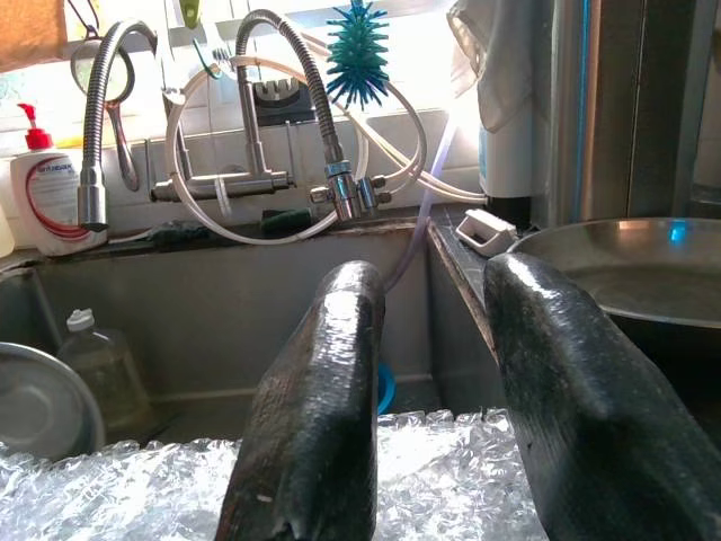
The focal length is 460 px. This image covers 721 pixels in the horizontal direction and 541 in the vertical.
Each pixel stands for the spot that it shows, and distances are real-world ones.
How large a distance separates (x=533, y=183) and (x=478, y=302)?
0.18 meters

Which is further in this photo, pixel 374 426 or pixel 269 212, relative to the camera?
pixel 269 212

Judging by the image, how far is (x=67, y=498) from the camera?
15.5 cm

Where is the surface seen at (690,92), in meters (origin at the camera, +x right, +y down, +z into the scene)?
(0.240, -0.120, 0.322)

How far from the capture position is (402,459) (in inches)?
5.69

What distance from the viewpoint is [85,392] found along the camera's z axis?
1.167 ft

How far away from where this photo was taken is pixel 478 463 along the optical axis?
140 mm

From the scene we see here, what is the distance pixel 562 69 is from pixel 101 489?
386 mm

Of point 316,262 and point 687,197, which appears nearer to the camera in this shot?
point 687,197

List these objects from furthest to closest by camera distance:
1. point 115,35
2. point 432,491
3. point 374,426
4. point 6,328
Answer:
point 6,328, point 115,35, point 432,491, point 374,426

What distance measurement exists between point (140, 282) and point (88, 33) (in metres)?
0.32

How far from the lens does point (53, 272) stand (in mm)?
582

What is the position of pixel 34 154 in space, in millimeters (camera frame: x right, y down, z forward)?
(-398, -129, 556)

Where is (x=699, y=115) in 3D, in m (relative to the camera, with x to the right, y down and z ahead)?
(0.253, -0.106, 0.330)

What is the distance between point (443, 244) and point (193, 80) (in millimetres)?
348

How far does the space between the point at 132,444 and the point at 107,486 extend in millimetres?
16

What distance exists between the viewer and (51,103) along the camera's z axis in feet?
2.21

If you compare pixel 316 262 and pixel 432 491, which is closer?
pixel 432 491

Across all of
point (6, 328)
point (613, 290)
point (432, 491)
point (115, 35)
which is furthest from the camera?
point (6, 328)

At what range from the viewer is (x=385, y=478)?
0.458 feet

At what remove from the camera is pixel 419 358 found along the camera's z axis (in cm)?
58.3

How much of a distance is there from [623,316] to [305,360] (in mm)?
178

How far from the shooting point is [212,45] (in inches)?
19.87
